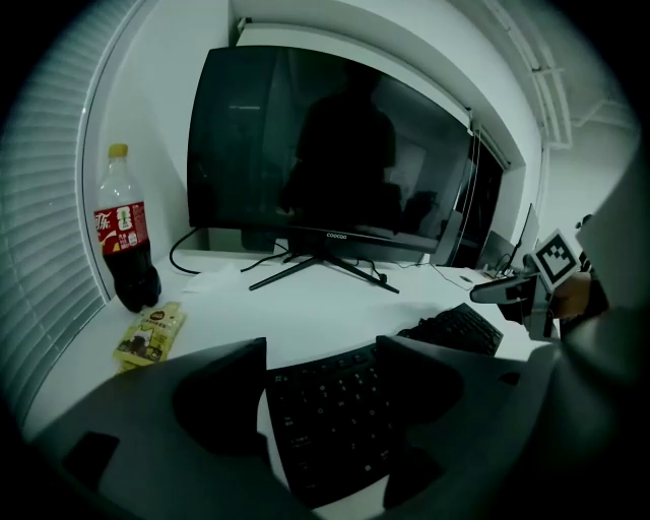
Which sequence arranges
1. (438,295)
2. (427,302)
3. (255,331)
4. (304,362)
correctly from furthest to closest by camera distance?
1. (438,295)
2. (427,302)
3. (255,331)
4. (304,362)

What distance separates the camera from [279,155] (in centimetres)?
22.9

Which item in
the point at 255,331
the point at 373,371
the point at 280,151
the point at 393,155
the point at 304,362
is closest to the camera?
the point at 373,371

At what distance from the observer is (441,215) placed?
333 mm

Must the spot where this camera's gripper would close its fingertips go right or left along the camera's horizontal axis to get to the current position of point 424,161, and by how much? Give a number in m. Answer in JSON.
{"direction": "right", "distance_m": 0.206}

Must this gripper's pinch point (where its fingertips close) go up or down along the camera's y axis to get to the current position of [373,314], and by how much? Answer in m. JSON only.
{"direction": "down", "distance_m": 0.048}

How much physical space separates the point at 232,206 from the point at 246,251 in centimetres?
17.9

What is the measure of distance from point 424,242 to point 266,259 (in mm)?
406

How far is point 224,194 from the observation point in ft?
0.796

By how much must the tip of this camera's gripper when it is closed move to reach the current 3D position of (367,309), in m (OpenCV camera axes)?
(0.074, 0.041, 0.172)

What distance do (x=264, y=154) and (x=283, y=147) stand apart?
3.5cm

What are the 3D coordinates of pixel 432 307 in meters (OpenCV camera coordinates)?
(0.257, 0.112, 0.315)

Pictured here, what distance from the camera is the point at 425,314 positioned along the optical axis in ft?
0.943

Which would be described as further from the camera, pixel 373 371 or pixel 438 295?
pixel 438 295

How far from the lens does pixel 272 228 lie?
291 millimetres

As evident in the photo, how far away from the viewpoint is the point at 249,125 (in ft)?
0.635

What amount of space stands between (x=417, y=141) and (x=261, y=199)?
33.6 cm

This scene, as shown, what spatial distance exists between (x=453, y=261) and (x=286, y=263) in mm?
1238

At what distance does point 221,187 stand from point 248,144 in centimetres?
9.0

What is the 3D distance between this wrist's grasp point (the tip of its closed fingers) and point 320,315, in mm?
145

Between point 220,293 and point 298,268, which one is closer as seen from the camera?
point 220,293

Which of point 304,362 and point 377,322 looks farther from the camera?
point 377,322

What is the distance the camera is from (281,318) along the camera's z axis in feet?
0.748

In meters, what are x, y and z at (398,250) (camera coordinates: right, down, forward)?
(0.262, -0.035, 0.511)

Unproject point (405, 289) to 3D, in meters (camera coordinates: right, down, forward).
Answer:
(0.213, 0.078, 0.371)

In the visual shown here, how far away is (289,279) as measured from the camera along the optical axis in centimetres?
33.1

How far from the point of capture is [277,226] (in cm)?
29.2
